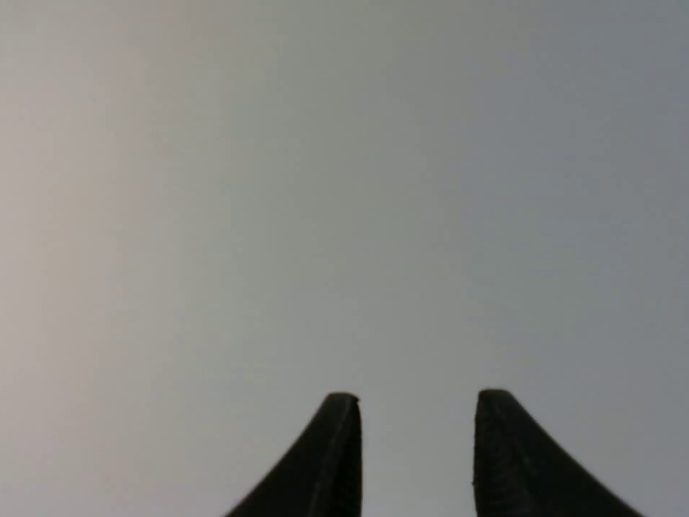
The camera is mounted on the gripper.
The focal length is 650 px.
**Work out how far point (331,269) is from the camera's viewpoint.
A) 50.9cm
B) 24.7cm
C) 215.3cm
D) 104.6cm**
A)

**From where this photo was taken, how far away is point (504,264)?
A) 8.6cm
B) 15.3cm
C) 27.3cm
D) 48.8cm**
D)

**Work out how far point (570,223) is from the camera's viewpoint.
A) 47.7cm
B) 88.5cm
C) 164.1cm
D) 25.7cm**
A)

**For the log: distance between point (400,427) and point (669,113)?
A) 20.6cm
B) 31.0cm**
B)

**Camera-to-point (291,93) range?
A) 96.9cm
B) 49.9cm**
B)

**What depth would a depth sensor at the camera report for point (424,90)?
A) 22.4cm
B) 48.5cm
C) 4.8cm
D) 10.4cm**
B)

